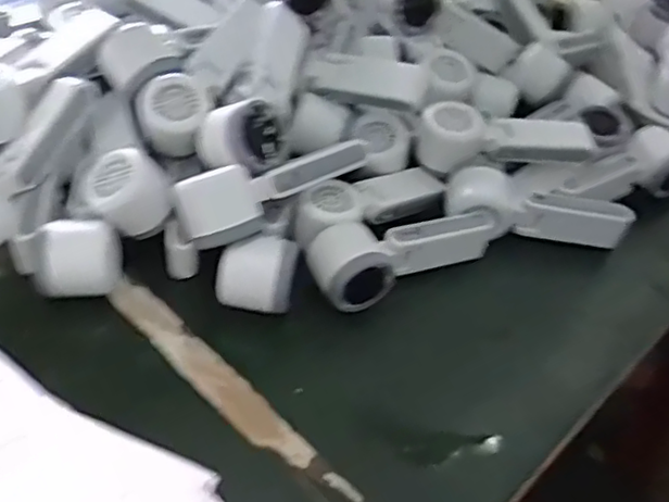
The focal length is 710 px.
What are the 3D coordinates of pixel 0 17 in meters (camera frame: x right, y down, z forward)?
(-0.384, -0.268, 0.813)

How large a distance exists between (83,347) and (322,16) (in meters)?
0.402

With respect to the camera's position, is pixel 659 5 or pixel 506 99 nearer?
pixel 506 99

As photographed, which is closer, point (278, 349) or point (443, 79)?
point (278, 349)

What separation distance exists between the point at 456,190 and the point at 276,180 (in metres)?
0.188

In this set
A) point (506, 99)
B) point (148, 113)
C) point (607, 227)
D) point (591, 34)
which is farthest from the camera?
point (591, 34)

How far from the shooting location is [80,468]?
1.370ft

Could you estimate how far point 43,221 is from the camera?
0.558 meters

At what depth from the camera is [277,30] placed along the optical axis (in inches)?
24.23

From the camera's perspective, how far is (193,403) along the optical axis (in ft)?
1.691

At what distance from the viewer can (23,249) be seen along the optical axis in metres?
0.548

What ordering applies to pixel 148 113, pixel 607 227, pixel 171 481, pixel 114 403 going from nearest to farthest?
pixel 171 481 → pixel 114 403 → pixel 148 113 → pixel 607 227

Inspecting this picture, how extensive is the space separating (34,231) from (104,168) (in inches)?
2.86

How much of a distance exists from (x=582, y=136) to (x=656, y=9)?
1.116 ft

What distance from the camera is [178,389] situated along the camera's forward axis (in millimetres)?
521

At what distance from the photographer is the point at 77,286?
53.8 cm

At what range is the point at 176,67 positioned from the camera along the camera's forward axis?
612 mm

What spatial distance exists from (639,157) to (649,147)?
0.067 ft

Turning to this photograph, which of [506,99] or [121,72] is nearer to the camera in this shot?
[121,72]

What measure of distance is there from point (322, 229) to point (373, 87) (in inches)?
6.30

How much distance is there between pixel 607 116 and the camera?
749 mm

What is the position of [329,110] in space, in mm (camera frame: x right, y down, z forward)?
(-5, -130, 659)

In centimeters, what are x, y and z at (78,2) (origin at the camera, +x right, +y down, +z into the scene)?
(-25.1, -24.4, 69.6)
